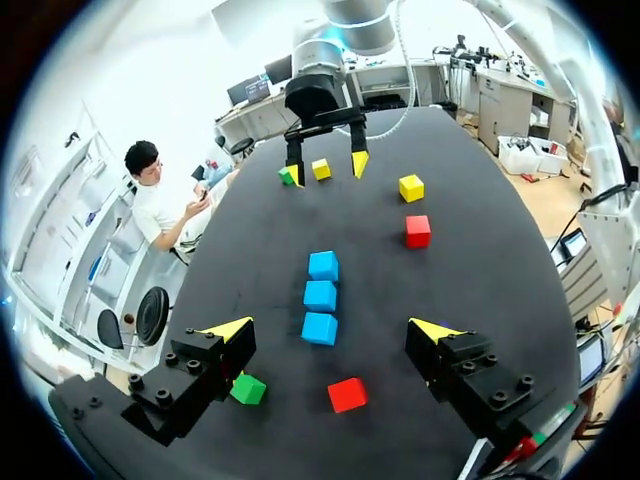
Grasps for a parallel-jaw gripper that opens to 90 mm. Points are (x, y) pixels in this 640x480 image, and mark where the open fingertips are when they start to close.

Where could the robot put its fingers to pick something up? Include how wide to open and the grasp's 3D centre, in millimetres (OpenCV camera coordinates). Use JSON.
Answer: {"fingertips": [[397, 197], [424, 188]], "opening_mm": 52, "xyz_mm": [134, -86, 321]}

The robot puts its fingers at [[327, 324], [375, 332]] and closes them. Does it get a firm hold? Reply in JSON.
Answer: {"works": false, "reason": "finger_hits_object"}

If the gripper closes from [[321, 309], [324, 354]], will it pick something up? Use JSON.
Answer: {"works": false, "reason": "blocked"}

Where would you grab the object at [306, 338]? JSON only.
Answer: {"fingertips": [[301, 327], [346, 334]]}

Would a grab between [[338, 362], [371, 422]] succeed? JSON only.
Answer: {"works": true}

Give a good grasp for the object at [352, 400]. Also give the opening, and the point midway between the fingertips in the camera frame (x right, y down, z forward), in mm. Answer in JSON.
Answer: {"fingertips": [[327, 401], [375, 385]], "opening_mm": 54, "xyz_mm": [22, 155, 178]}

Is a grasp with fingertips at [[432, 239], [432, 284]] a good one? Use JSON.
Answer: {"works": false, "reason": "finger_hits_object"}

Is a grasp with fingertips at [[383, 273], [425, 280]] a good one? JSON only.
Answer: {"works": false, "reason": "misses"}

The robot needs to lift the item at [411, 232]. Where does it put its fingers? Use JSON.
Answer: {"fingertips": [[398, 236], [435, 234]]}

